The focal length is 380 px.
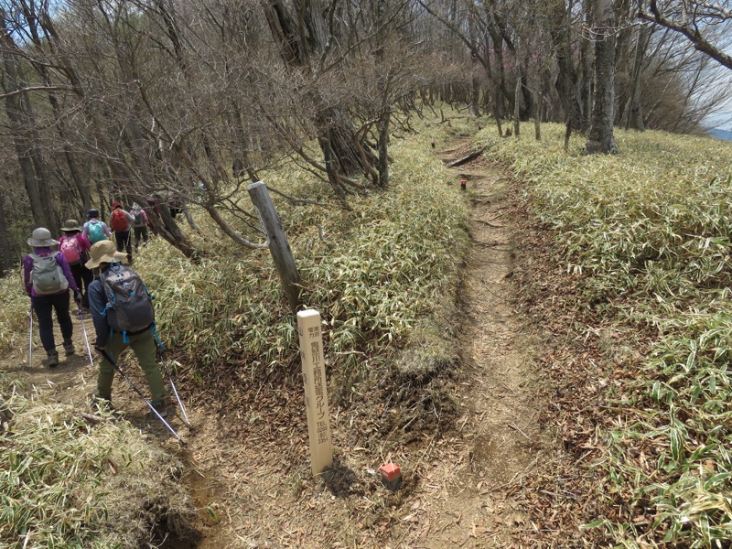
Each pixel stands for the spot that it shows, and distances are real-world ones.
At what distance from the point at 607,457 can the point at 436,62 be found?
51.1 feet

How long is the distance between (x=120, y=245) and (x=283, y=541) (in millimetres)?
8743

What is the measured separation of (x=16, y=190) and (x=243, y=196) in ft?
51.3

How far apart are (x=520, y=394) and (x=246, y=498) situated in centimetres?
290

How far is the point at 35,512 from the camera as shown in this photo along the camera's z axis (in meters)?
2.57

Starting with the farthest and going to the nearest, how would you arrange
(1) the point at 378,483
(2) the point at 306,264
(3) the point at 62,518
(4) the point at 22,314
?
(4) the point at 22,314
(2) the point at 306,264
(1) the point at 378,483
(3) the point at 62,518

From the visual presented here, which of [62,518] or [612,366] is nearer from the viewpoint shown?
[62,518]

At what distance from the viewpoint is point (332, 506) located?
342 centimetres

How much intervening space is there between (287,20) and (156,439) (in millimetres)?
8603

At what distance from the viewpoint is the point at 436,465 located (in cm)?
355

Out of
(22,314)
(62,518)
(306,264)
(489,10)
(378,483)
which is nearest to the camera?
(62,518)

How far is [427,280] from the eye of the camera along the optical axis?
5.50 meters

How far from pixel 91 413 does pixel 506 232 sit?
272 inches

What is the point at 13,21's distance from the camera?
20.9 ft

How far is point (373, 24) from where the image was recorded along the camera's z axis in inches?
578

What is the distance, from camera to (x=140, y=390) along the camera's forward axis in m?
5.10

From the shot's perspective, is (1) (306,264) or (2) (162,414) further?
(1) (306,264)

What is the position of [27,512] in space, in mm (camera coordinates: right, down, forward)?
(-2238, 1578, 2537)

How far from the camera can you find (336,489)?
3525 mm

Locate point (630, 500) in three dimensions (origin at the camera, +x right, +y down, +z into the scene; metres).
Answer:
(1.75, 1.49, 2.54)

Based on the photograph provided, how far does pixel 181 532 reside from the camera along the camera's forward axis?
126 inches

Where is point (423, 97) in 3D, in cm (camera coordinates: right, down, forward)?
(350, -1083, 2344)

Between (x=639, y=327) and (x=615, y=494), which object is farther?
(x=639, y=327)
